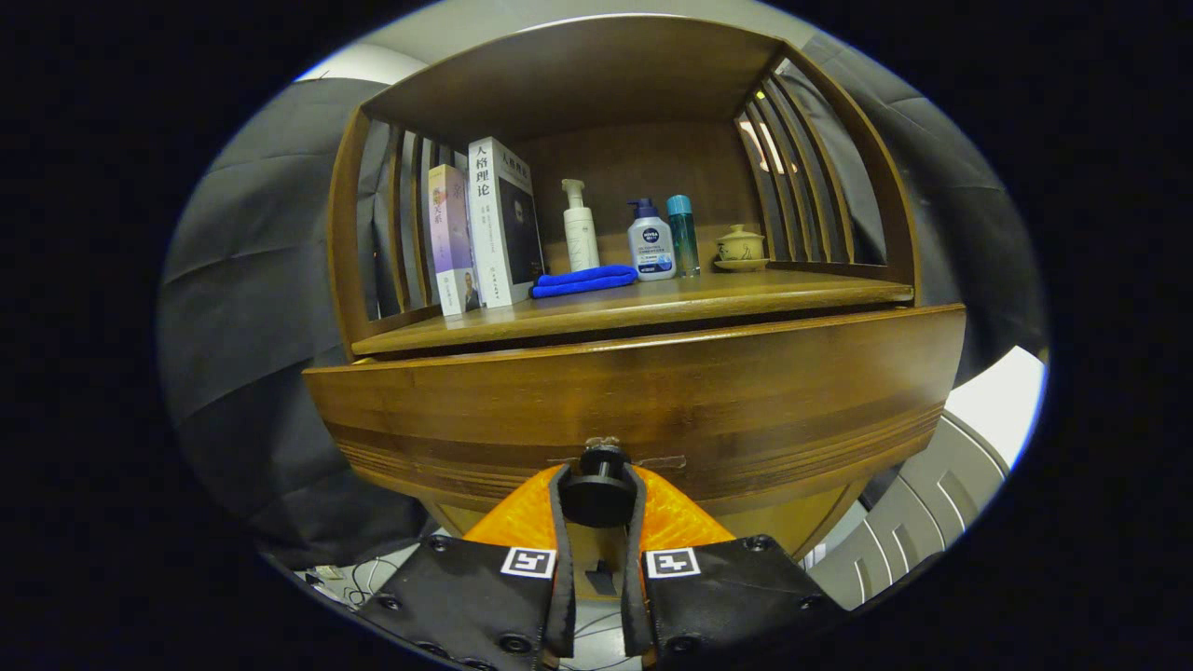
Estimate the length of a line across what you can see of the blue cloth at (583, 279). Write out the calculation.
True size ≈ 12.9 cm
Edge pixels: (532, 288), (635, 272)
Apparent size = √((635 - 532)² + (288 - 272)²) = 104 px
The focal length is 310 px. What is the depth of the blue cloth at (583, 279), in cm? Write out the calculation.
Distance from the camera = focal length · true size / apparent size = 310 · 12.9 / 104 = 38.5 cm
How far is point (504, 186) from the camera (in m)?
0.33
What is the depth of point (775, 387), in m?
0.13
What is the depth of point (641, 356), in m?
0.13
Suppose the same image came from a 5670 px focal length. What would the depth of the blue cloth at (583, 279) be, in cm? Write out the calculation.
Distance from the camera = focal length · true size / apparent size = 5670 · 12.9 / 104 = 703.3 cm
